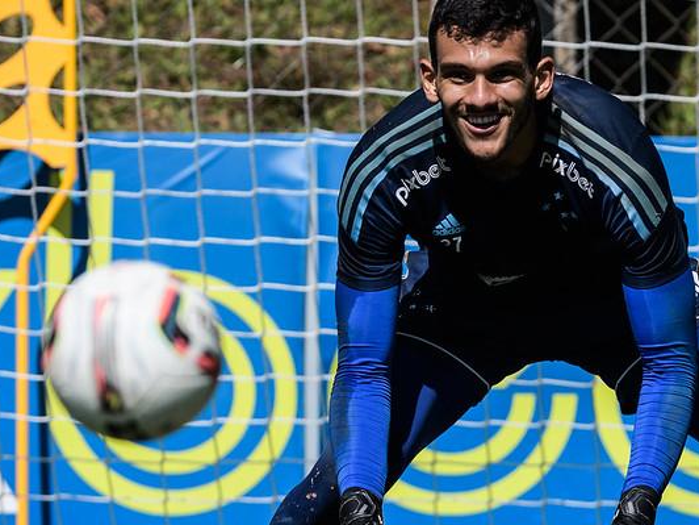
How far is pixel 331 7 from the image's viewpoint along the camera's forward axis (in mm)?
12932

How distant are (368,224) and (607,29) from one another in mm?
5438

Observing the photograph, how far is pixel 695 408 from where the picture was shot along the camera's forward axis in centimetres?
712

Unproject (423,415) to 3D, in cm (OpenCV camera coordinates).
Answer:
(18, 36, 737)

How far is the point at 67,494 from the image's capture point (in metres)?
10.5

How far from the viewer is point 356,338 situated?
276 inches

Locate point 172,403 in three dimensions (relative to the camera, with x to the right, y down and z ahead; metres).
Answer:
(-0.37, 0.29, 6.40)

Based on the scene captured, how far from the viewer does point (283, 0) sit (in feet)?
42.5

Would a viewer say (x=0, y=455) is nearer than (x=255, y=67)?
Yes

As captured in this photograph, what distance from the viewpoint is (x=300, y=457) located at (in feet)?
33.8

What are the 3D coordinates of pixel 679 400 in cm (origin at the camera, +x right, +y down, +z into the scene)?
(72, 30, 668)

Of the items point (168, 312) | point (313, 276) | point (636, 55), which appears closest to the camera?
point (168, 312)

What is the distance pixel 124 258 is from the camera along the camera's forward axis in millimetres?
10300

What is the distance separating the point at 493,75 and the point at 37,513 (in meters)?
4.54

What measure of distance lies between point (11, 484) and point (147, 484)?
18.2 inches

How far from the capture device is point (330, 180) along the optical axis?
10197mm

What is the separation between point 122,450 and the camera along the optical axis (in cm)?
1043

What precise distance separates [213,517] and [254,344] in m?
0.61

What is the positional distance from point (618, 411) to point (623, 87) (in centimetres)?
232

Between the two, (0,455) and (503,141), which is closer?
(503,141)

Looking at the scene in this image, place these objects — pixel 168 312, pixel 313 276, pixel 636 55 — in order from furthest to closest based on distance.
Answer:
pixel 636 55, pixel 313 276, pixel 168 312

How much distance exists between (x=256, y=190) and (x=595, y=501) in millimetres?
1532
